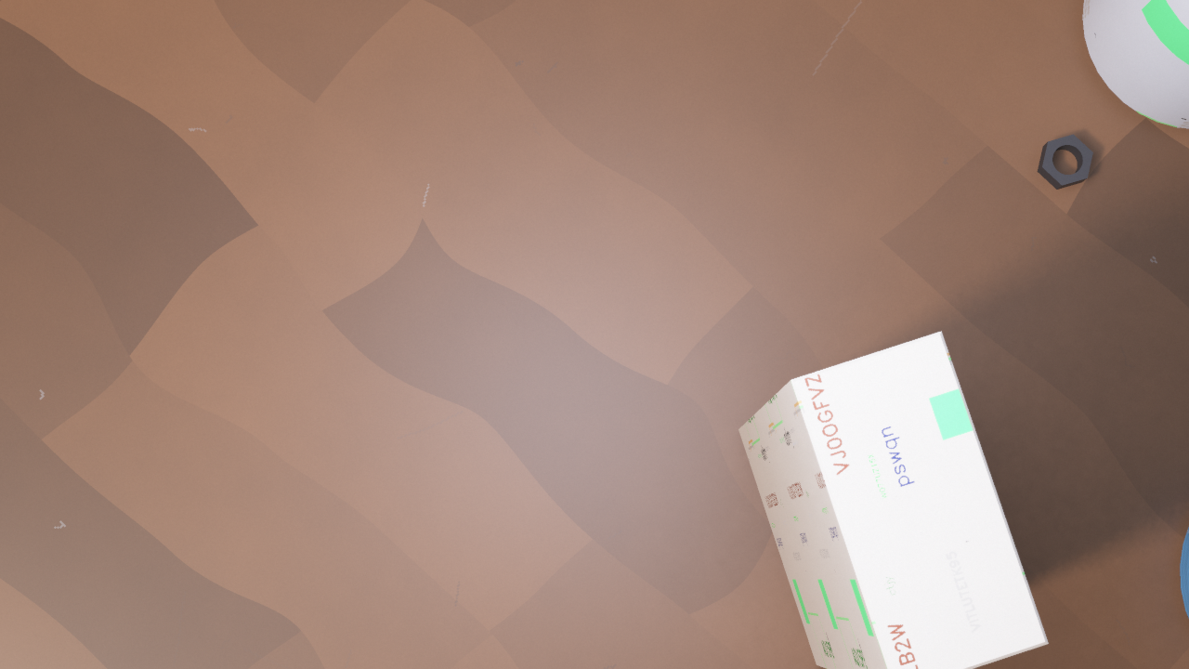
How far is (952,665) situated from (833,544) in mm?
49

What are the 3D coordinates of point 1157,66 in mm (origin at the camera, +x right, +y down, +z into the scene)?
(183, -87, 707)

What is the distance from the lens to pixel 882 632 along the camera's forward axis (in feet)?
1.817

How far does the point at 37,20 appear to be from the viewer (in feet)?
2.504

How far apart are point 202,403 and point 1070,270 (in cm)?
30.3

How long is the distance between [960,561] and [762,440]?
135 mm

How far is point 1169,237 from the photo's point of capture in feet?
2.484

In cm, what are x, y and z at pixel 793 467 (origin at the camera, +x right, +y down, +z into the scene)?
(5.7, 3.8, 61.9)

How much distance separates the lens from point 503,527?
74.5cm

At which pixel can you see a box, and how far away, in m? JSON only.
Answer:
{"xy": [890, 516], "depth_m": 0.557}

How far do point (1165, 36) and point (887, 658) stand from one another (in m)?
0.243

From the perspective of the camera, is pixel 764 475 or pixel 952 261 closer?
pixel 764 475

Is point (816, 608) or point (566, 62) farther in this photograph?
point (566, 62)

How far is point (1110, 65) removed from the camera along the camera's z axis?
742mm

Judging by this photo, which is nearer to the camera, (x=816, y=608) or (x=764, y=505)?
(x=816, y=608)

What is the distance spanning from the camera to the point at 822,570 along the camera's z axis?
62.9 centimetres

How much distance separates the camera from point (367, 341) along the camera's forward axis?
75.1cm

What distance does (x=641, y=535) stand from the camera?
74.4 centimetres
